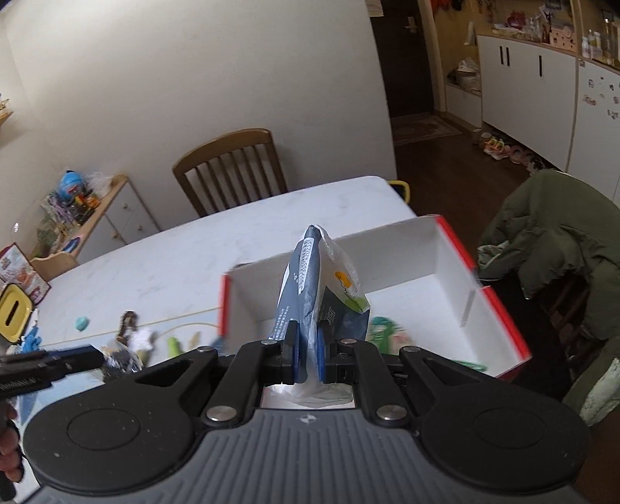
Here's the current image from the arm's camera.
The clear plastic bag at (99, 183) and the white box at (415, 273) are 136 cm apart.
